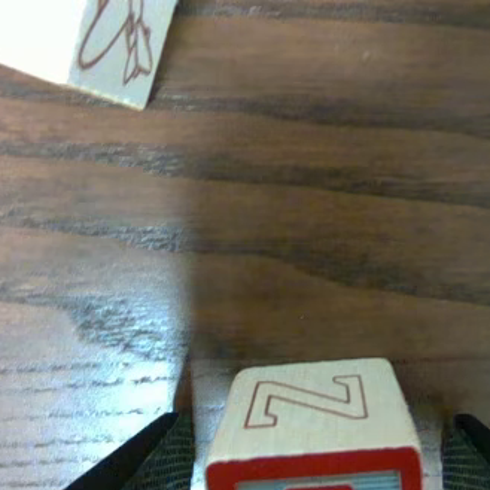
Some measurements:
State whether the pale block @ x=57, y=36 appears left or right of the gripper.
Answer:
left
